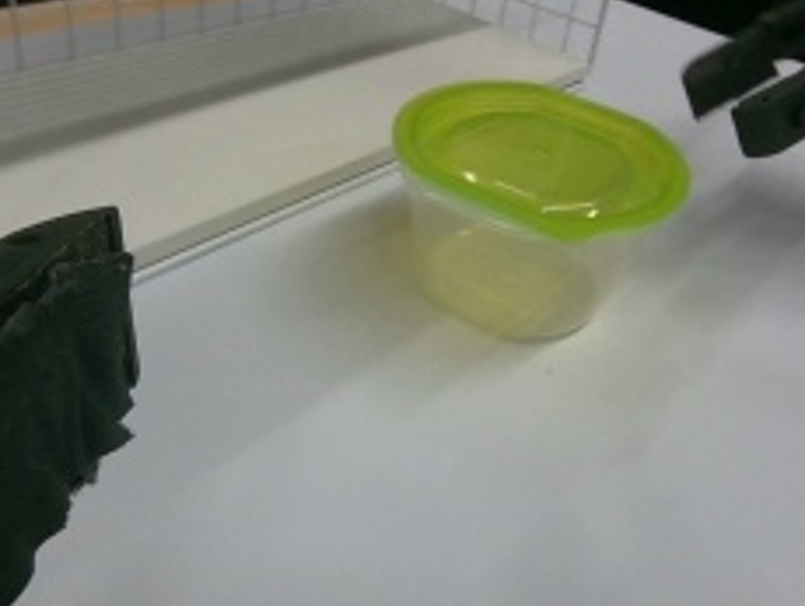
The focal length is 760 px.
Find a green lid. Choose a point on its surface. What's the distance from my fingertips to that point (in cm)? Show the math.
Where the fingertips would meet: pixel (498, 264), depth ≈ 11.4 cm
Green lid: pixel (554, 162), depth ≈ 29.4 cm
Forward = object depth - fingertip depth = 29.4 - 11.4 = 18.0 cm
Right of the fingertips ≈ 3.7 cm
Down from the fingertips ≈ -2.7 cm
Straight-line distance = √(forward² + right² + down²) = √(18.0² + 3.7² + (-2.7)²) = 18.6 cm
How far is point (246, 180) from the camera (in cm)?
31.3
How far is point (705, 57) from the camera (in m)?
0.310
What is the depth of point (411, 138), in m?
0.263
